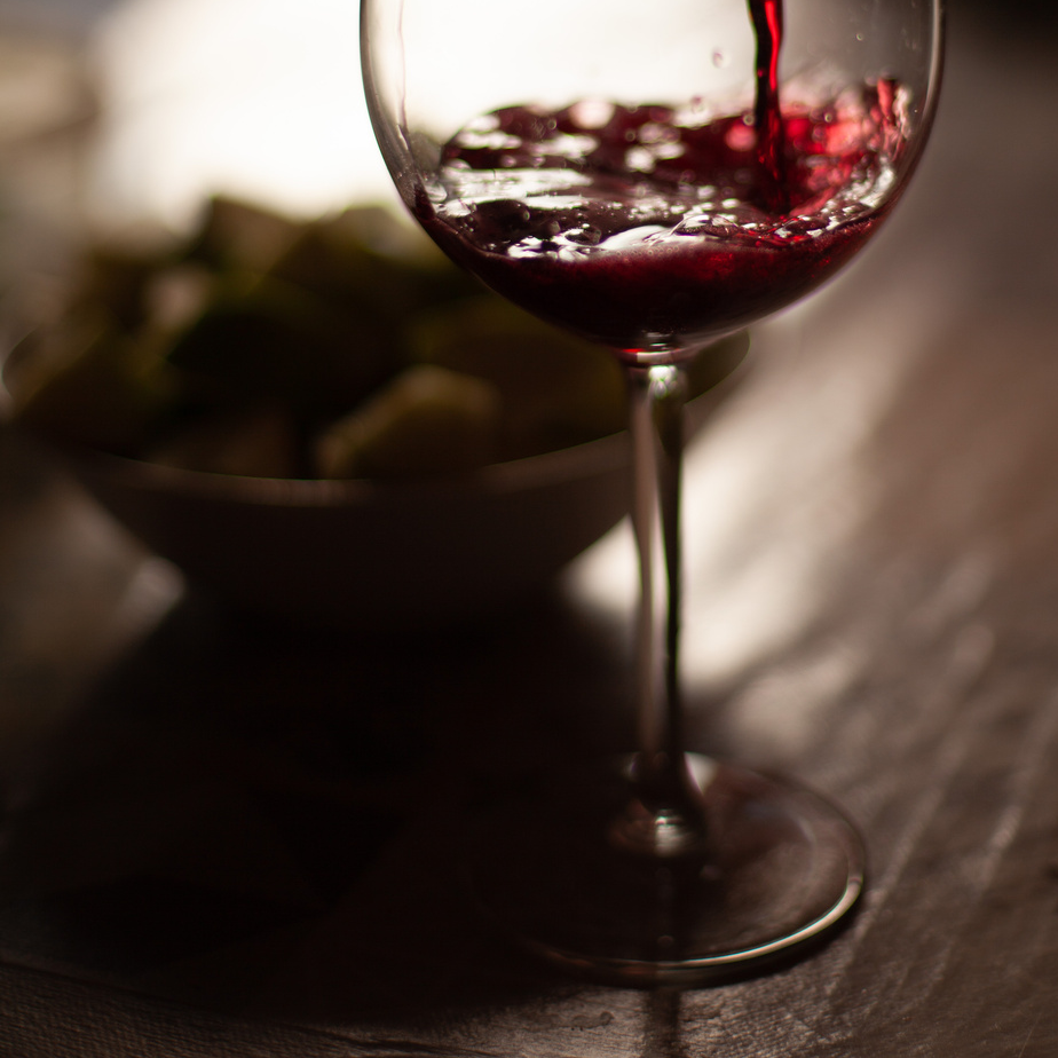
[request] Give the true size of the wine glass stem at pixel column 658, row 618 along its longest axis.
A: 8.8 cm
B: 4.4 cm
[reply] A
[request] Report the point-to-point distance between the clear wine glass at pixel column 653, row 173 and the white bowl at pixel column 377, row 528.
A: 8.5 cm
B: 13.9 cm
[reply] A
